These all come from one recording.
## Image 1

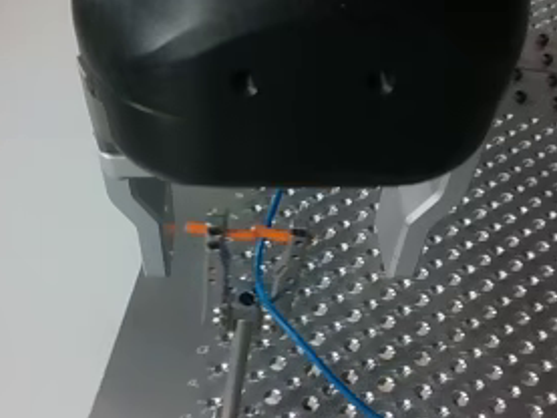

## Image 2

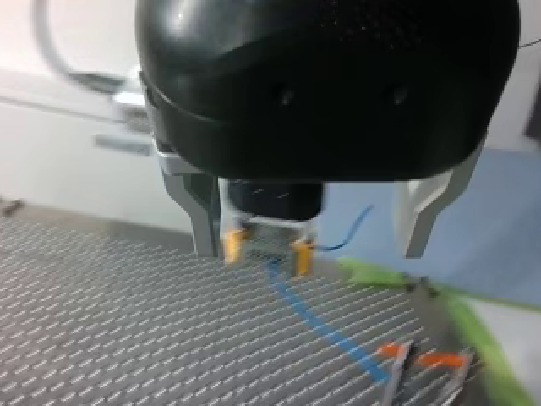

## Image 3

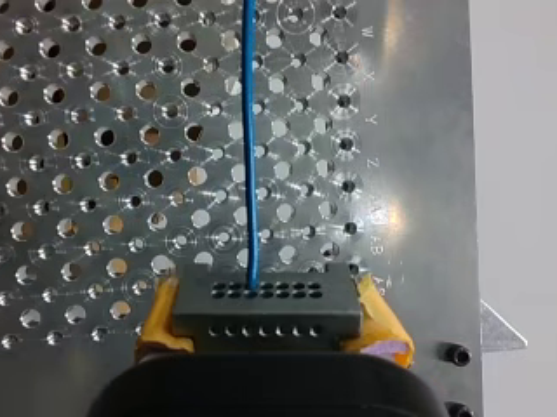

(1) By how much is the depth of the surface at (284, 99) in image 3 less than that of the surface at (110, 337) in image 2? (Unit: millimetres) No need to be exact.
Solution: 183
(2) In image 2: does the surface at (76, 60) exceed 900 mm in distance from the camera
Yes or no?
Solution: yes
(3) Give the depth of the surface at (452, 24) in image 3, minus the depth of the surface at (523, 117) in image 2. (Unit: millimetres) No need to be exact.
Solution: -1013
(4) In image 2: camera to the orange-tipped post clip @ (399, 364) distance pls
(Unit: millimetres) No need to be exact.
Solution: 197
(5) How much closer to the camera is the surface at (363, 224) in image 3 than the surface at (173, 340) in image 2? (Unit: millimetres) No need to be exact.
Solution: 189
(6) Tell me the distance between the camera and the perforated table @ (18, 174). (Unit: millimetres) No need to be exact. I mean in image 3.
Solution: 232
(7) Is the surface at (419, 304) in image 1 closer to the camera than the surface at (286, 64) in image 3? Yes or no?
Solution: no
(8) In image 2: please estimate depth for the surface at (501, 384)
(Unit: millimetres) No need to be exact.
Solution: 482
